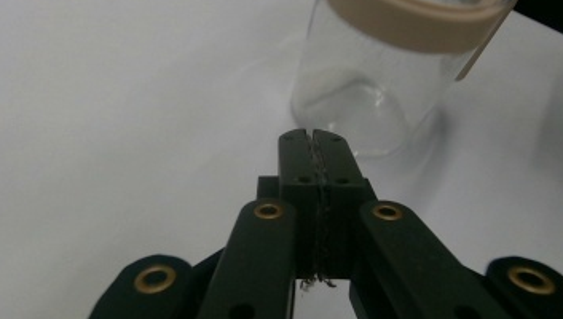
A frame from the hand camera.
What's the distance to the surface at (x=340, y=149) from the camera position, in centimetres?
10.2 cm
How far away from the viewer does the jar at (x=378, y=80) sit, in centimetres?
15.3 cm
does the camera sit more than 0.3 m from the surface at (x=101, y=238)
no
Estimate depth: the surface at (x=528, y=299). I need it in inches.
2.1 in
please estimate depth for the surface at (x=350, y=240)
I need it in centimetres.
8.0 cm
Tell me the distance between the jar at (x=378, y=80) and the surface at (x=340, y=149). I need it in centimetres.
6.6 cm
